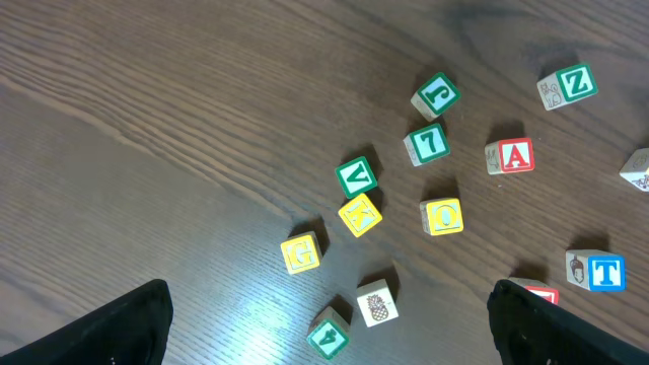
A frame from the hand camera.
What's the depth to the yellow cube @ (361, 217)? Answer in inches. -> 12
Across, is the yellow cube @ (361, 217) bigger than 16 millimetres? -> yes
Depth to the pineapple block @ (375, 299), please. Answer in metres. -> 0.30
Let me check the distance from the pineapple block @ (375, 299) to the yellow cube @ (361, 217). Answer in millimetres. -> 75
